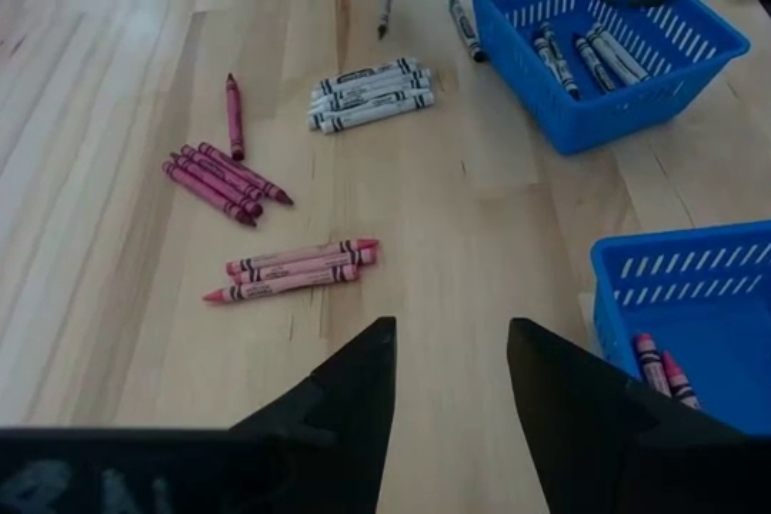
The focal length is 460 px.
Question: How far does the maroon crayon located at (x=216, y=183) lie from the point of view of this shot? Roughly is fine. Answer in a sentence.
Answer: From where the picture was taken, the maroon crayon located at (x=216, y=183) is about 12 inches away.

Question: For the fingers to point straight at the pink crayon located at (x=177, y=173), how much horizontal and vertical travel is needed? Roughly is fine. Answer in a sentence.
Answer: For the TCP to aim directly at the pink crayon located at (x=177, y=173), the required in-plane correction is 7 inches left and 0 inches up.

Question: What's the forward offset of the pink crayon located at (x=177, y=173) from the fingertips along the tool axis? Roughly is fine. Answer in a sentence.
Answer: The remaining forward travel before the fingers are even with the pink crayon located at (x=177, y=173) is 9 inches.

